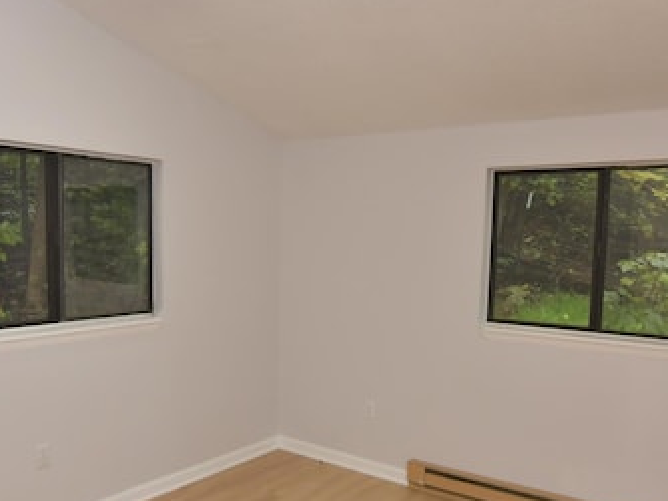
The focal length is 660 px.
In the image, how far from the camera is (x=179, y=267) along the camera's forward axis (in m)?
3.85

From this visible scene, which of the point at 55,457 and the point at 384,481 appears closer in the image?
the point at 55,457

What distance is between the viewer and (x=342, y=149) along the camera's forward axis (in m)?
4.31

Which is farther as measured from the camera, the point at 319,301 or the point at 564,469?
the point at 319,301

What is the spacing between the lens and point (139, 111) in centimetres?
357

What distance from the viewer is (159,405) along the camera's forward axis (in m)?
3.73

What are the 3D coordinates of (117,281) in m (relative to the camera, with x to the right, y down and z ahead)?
(-1.20, 0.18, 3.65)

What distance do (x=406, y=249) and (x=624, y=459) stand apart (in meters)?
1.67

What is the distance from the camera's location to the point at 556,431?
349 centimetres

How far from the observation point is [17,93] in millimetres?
3010

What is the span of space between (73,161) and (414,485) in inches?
105

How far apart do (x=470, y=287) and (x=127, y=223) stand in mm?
1966

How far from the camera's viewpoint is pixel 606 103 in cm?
326

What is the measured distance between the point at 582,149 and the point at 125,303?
258cm

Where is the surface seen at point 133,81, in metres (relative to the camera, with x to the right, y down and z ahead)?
(-1.04, -0.87, 3.53)

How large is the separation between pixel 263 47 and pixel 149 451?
227 centimetres

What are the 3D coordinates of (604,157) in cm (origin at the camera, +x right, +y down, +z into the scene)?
(136, -46, 339)

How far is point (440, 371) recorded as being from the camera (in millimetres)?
3912

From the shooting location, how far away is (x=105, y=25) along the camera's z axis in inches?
132

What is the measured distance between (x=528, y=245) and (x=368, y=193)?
1.04 m
